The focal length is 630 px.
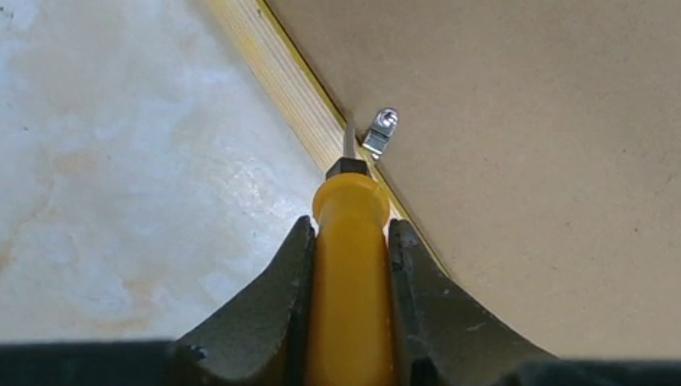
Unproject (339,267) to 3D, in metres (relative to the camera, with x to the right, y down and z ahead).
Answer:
(0.000, 0.014, 0.117)

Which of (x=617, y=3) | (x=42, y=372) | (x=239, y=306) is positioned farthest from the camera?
(x=617, y=3)

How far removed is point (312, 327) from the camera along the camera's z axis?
0.105 meters

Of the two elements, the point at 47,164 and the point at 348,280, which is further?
the point at 47,164

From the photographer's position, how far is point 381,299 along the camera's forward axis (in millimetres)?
110

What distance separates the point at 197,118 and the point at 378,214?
4.70 inches

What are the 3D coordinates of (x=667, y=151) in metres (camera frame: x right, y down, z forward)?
(0.117, -0.015, 0.220)

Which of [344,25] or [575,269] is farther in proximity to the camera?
[575,269]

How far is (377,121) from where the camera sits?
227 mm

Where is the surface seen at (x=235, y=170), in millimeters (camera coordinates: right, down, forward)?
(-40, -9, 240)

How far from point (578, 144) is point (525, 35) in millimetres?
45

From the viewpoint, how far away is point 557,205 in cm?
23.3

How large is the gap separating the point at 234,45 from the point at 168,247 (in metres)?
0.087

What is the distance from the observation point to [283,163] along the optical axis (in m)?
0.238

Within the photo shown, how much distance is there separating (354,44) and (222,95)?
0.052 m

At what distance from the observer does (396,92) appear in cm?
22.3

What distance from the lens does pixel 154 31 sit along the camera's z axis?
0.222 m

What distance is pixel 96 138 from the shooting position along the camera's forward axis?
0.784 ft

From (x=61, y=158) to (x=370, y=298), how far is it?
0.178m

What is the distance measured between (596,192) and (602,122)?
0.027 m

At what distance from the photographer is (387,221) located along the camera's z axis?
145 mm

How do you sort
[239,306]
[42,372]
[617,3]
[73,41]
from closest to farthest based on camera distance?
[42,372] → [239,306] → [617,3] → [73,41]

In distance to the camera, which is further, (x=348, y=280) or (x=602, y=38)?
(x=602, y=38)
